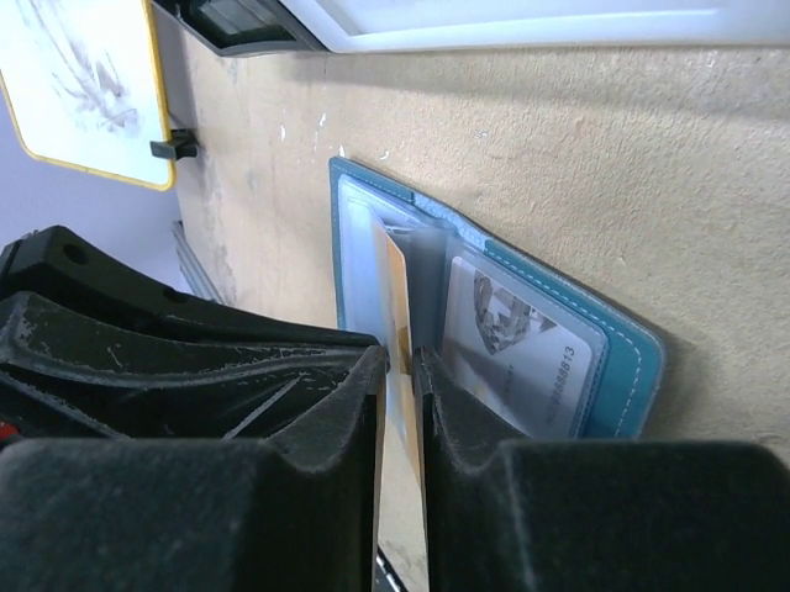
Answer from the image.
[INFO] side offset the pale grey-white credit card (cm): 3.1 right
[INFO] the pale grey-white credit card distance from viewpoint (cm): 13.5
